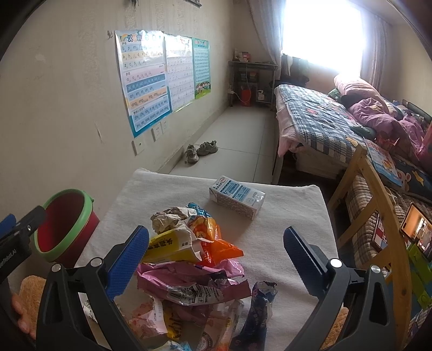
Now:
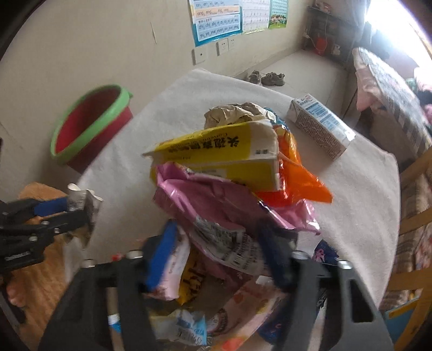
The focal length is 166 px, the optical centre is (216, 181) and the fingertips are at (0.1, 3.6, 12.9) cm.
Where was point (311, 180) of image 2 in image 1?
[225, 247]
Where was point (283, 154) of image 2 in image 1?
[202, 237]
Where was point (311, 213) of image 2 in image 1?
[234, 265]
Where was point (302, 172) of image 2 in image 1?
[218, 244]
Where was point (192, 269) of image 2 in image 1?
[172, 318]
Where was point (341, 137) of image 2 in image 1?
[251, 202]
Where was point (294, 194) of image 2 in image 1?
[214, 259]
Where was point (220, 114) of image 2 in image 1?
[159, 223]
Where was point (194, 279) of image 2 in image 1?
[175, 324]
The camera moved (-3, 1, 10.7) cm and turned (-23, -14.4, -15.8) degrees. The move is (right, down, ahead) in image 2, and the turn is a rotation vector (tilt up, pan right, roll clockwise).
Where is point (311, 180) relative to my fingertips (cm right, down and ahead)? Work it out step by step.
In image 1: (225, 247)
Lens distortion: too large to triangulate
Estimated depth ≈ 13.6 cm
Right of the camera ≈ 8.9 cm
Down from the camera ≈ -0.1 cm
From the fingertips = (right, down, depth) - fingertips = (8.9, -0.1, 13.6) - (0.1, 3.6, 12.9) = (8.8, -3.7, 0.7) cm
Between the fingers? no
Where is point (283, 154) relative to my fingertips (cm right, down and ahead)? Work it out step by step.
In image 1: (202, 237)
Lens distortion: too large to triangulate
Estimated depth ≈ 15.4 cm
Right of the camera ≈ 6.6 cm
Down from the camera ≈ -2.8 cm
From the fingertips = (right, down, depth) - fingertips = (6.6, -2.8, 15.4) - (0.1, 3.6, 12.9) = (6.5, -6.4, 2.5) cm
Between the fingers? no
